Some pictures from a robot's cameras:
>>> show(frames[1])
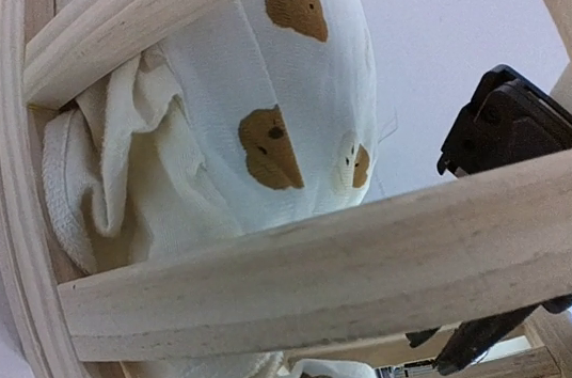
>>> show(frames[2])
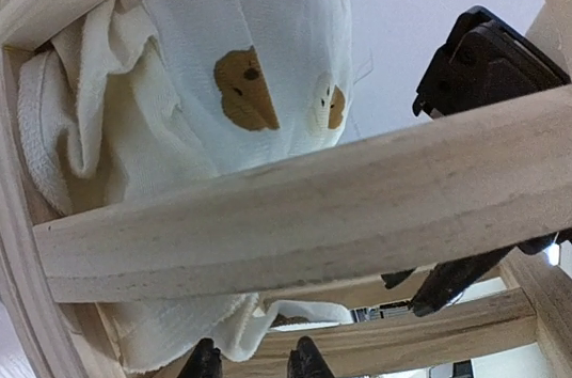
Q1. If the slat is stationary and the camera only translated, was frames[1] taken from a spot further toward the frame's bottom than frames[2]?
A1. no

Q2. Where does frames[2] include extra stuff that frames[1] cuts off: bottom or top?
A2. bottom

